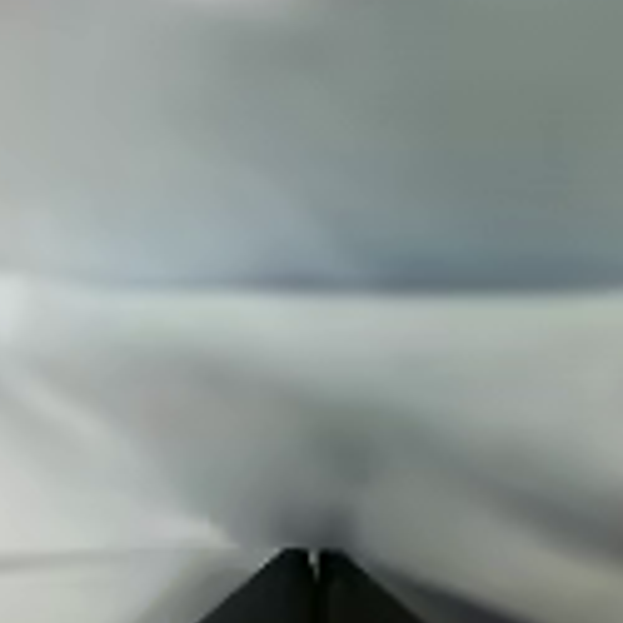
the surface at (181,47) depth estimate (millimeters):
207
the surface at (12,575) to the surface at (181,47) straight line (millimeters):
95
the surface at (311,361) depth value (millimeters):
196
